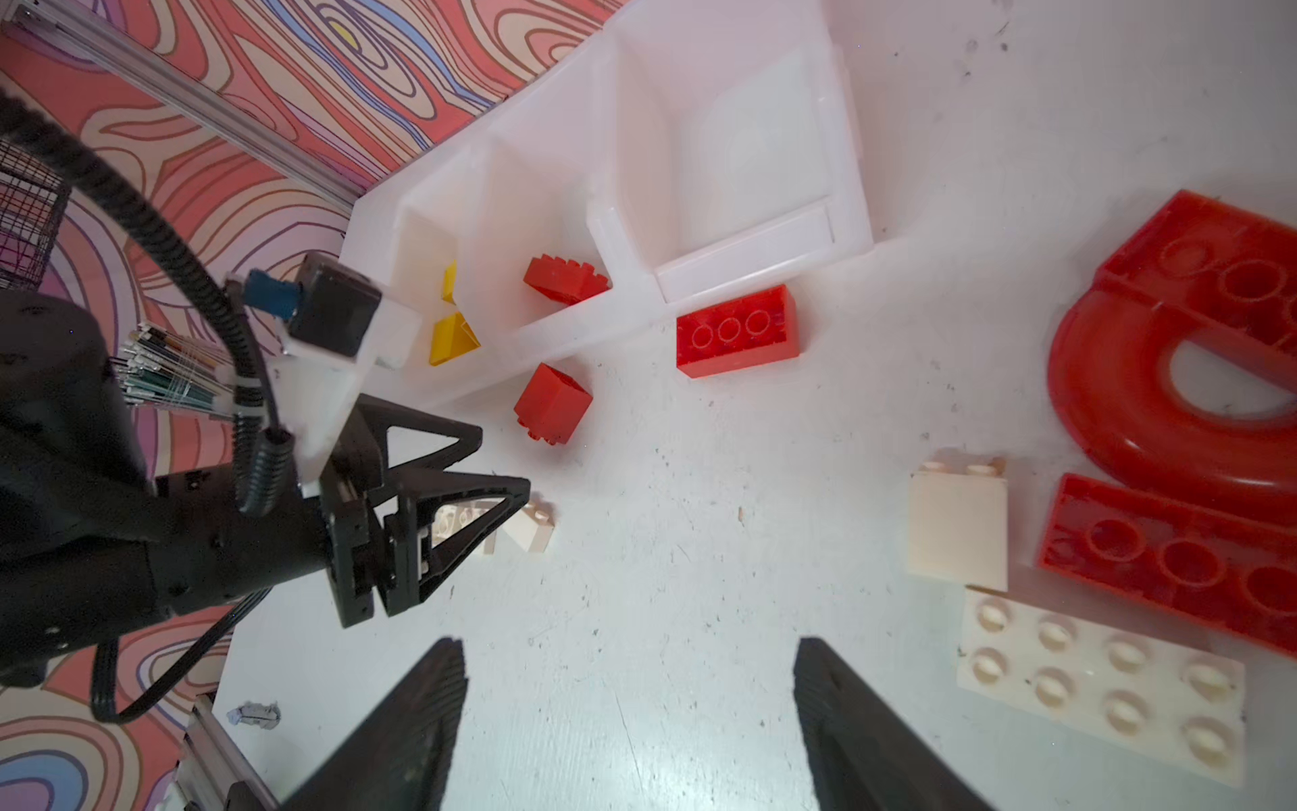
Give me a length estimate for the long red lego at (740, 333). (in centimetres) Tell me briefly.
It measures roughly 6.7 centimeters.
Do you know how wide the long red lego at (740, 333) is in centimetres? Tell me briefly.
3.5 centimeters wide.
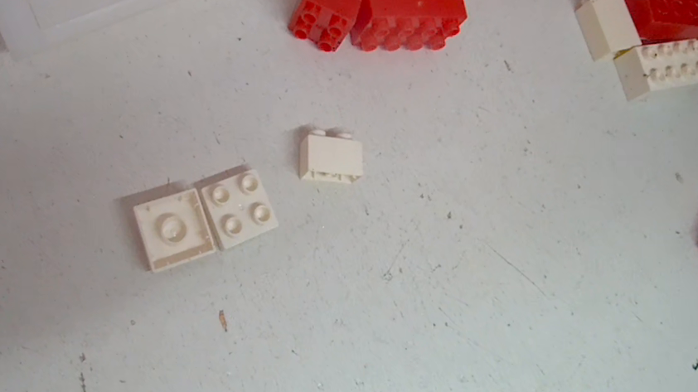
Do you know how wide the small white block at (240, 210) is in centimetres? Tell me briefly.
3.2 centimeters wide.
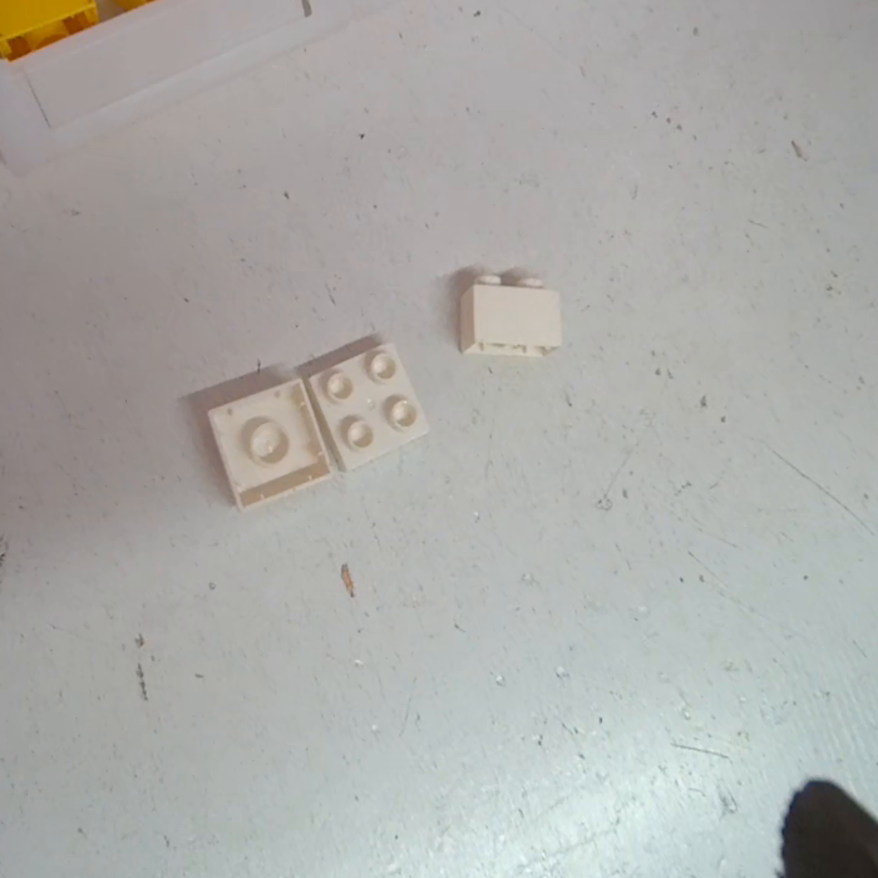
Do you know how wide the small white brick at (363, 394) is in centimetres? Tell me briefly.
3.2 centimeters wide.
